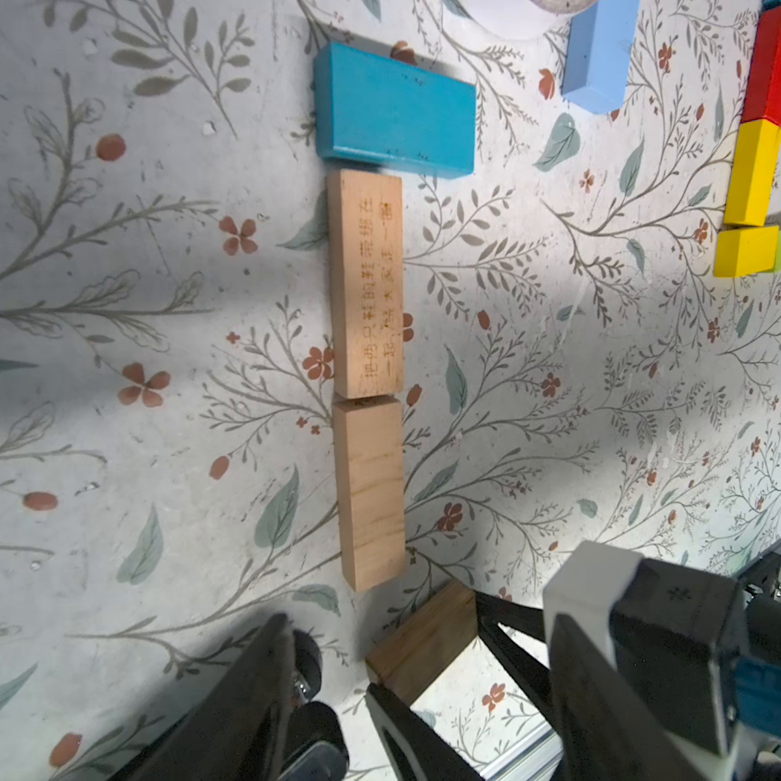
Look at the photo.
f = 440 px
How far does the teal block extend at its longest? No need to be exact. Probably 60 millimetres.
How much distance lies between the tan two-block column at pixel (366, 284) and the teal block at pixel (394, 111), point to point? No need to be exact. About 55 millimetres apart.
